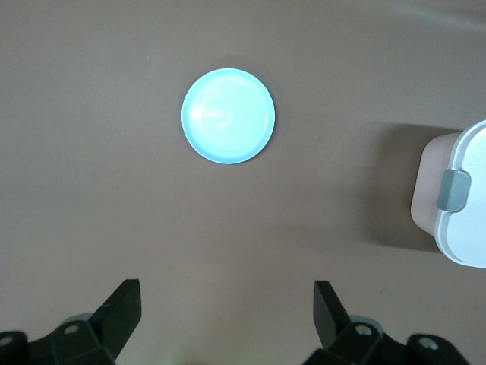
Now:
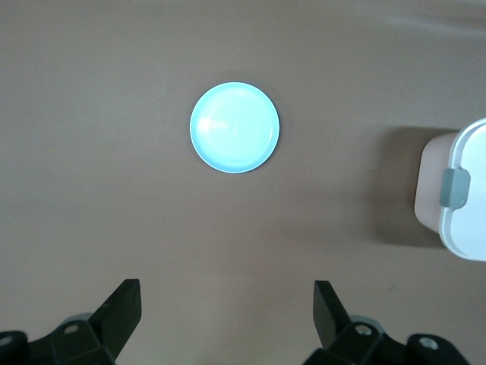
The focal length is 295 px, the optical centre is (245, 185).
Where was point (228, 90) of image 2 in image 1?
[224, 77]
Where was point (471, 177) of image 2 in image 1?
[472, 180]
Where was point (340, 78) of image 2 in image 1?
[341, 70]
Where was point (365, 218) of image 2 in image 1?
[360, 217]
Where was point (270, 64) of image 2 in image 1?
[269, 51]
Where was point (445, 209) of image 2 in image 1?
[442, 212]
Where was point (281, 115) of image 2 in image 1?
[277, 105]
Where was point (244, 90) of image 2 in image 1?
[240, 78]
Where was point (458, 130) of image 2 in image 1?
[461, 130]
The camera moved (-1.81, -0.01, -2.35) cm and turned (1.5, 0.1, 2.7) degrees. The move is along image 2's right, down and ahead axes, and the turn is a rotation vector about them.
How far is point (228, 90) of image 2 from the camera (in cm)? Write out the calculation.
In image 1: (224, 77)
Lens distortion: small
Corrected for the turn = (224, 77) rotated by (-1.5, -0.1, -2.7) degrees = (219, 87)
Shift in x = 219 - 228 = -9 px, too small to triangulate
Estimated depth ≈ 60.4 cm
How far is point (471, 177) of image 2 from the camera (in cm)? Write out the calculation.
In image 1: (472, 180)
Lens distortion: small
Corrected for the turn = (472, 180) rotated by (-1.5, -0.1, -2.7) degrees = (471, 177)
Shift in x = 471 - 471 = 0 px, too small to triangulate
Estimated depth ≈ 47.5 cm
